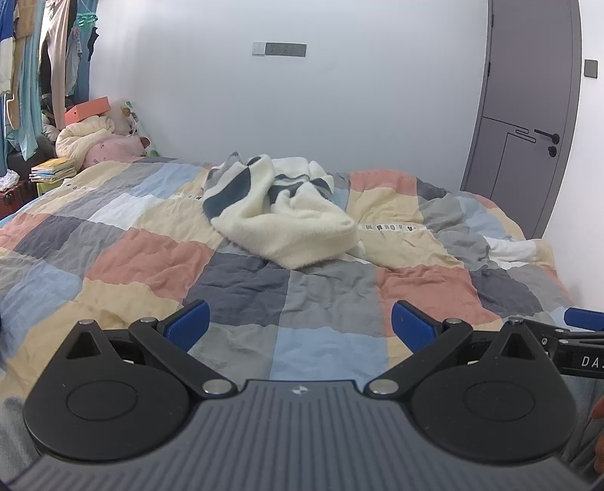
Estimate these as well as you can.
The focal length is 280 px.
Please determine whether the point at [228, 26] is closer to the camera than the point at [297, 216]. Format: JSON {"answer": false}
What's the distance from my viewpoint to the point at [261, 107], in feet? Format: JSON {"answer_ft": 5.5}
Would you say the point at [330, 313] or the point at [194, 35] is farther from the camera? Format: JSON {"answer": "point at [194, 35]"}
